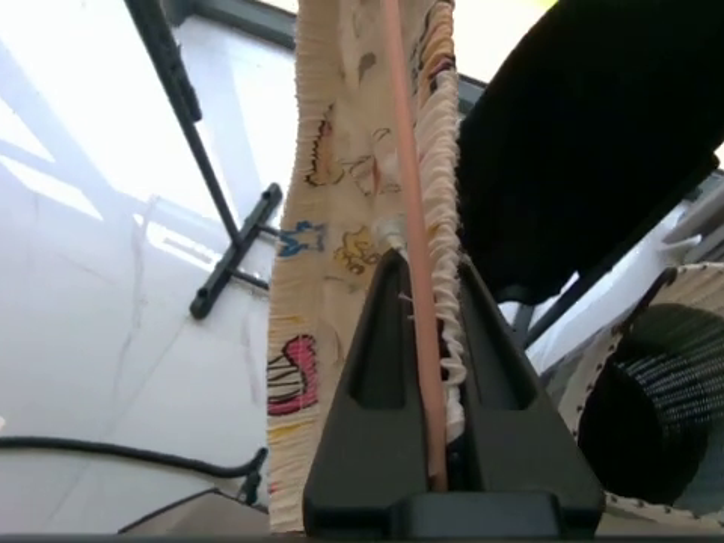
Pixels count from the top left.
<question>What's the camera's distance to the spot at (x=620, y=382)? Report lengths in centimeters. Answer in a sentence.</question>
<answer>The spot at (x=620, y=382) appears at a camera distance of 137.3 cm.</answer>
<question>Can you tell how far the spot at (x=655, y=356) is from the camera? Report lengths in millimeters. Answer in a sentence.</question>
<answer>From the viewpoint of this photo, the spot at (x=655, y=356) is 1328 mm away.</answer>
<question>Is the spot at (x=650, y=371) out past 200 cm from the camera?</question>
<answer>No.</answer>
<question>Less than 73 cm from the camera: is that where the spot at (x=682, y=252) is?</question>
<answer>No.</answer>
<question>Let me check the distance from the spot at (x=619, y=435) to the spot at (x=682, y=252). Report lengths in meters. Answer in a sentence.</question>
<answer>In the real scene, the spot at (x=619, y=435) and the spot at (x=682, y=252) are separated by 0.631 m, point to point.</answer>
